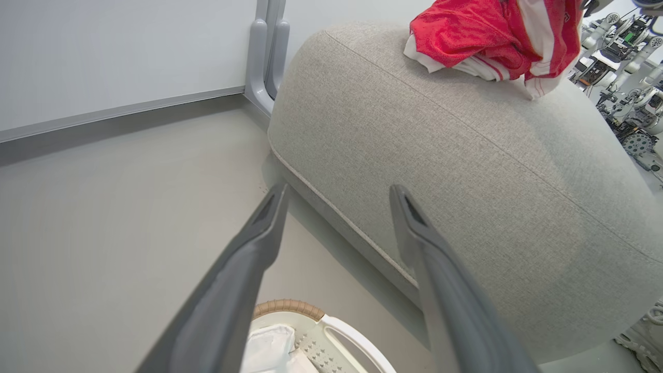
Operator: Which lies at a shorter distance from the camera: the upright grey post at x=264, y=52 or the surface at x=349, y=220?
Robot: surface at x=349, y=220
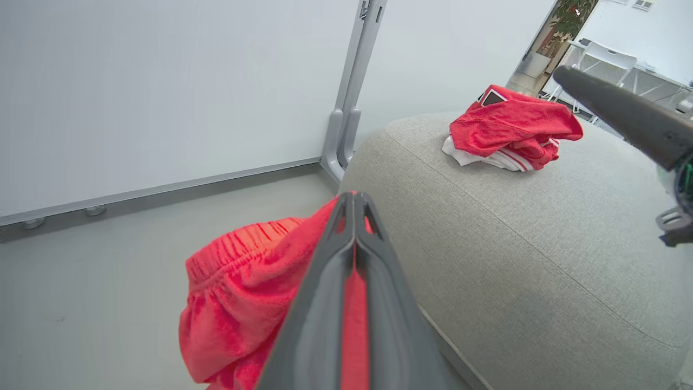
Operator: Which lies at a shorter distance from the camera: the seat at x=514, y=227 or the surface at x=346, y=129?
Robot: seat at x=514, y=227
